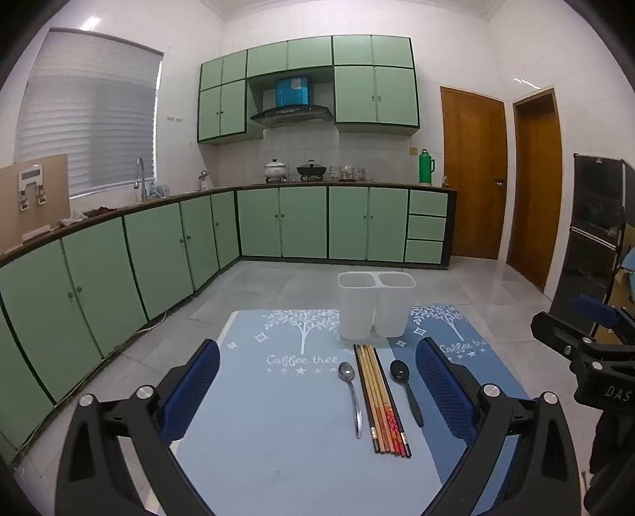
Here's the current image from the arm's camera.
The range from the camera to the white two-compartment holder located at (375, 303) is 0.46 m.
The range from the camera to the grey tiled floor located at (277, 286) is 1.93 m.
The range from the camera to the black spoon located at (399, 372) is 0.37 m.
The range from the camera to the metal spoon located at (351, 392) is 0.35 m.
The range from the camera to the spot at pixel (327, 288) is 1.88 m.
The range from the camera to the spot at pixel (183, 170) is 2.14 m.
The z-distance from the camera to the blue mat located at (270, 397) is 0.34 m.
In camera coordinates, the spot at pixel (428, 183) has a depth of 1.97 m.
